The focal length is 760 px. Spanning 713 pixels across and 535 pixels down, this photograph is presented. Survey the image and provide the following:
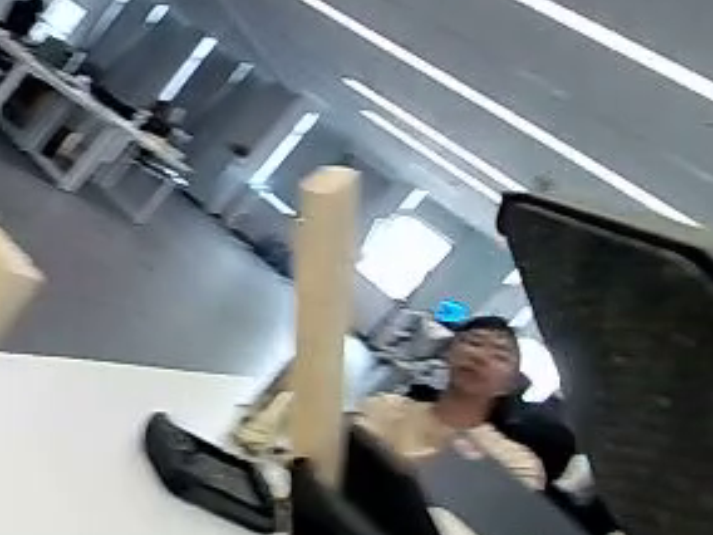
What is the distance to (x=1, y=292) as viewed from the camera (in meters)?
0.249

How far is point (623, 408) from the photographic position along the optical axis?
0.079 m

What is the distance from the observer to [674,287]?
7.2 centimetres

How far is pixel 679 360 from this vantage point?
7.1 centimetres

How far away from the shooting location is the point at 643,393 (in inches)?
2.99

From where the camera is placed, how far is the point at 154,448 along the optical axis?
2.683ft

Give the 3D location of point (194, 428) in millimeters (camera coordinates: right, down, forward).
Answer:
(-214, 213, 1006)

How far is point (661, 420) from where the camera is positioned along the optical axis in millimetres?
74

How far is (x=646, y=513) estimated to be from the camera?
0.077m

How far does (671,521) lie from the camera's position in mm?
74
